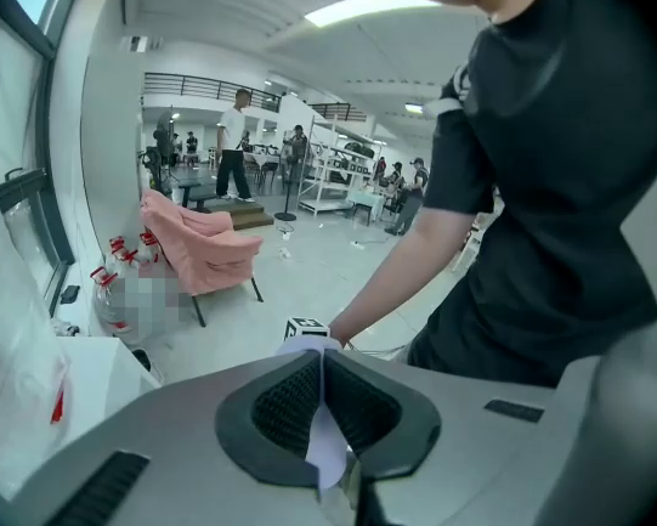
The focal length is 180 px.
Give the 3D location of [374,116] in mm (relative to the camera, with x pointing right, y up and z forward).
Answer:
(1286, 3952, 4084)

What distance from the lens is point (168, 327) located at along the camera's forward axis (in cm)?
96.8

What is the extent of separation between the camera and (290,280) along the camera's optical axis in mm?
1812

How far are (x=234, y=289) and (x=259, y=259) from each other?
56.7 centimetres

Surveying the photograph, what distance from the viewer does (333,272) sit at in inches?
82.93

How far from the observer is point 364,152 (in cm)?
407.3

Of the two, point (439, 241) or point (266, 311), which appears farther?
point (266, 311)

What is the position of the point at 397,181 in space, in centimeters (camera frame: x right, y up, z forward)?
(172.2, 200.4, 417.2)

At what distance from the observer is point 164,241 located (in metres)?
0.796

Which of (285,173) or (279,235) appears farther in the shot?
(285,173)

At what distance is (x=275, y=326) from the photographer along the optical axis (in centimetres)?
129.7

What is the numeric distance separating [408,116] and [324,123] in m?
2.438

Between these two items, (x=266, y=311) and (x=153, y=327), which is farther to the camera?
(x=266, y=311)

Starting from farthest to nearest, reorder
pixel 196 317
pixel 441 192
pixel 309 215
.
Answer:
pixel 309 215 → pixel 196 317 → pixel 441 192

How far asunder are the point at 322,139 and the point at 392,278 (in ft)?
13.678

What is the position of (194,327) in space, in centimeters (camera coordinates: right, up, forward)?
(-94.8, -46.5, 107.8)

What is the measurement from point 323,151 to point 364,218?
6.299ft

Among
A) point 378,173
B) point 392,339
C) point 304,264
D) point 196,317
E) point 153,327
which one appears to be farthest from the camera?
point 378,173

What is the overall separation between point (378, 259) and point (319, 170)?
2.350 m

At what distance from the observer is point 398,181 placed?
164.43 inches

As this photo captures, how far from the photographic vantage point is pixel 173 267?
96.4cm

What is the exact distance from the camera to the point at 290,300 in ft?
5.146

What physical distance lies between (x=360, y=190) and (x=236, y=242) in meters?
3.604
